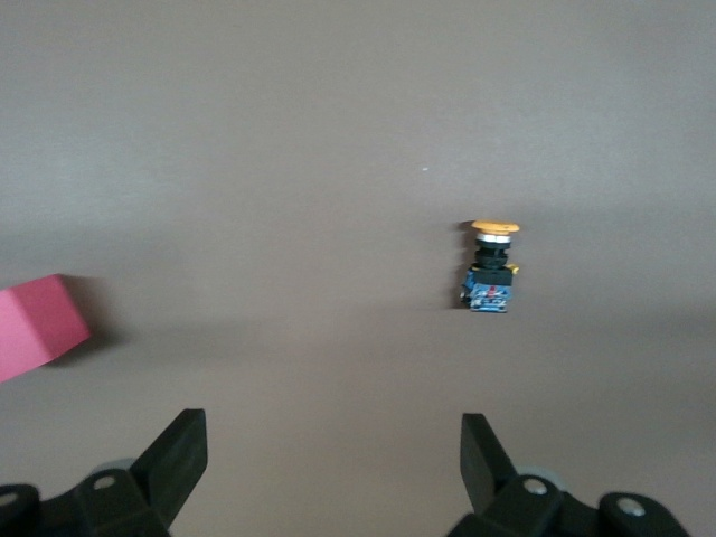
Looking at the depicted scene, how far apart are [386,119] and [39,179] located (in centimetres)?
28.3

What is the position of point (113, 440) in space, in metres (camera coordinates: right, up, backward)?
(-0.220, -0.148, -0.382)

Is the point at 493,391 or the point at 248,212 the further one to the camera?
the point at 493,391

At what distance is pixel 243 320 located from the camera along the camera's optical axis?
37.9 centimetres

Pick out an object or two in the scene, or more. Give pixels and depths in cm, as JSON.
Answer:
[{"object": "red cube", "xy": [39, 327], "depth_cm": 30.8}, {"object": "button", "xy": [489, 266], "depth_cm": 37.2}]

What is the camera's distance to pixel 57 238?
34.9cm

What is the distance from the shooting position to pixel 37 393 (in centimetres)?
36.6

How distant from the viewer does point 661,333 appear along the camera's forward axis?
433mm

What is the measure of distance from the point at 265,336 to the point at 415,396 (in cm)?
15.2

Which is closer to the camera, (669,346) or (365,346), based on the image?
(365,346)

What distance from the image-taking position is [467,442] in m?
0.142

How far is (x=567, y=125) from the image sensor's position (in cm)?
38.5

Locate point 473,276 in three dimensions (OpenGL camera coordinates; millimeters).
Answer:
(97, -3, -374)

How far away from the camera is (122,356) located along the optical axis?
1.216 ft

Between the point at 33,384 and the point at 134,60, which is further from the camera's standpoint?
the point at 33,384

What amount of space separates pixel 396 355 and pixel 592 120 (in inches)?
10.90

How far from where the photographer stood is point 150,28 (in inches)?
13.09

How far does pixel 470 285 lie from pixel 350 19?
0.242 metres
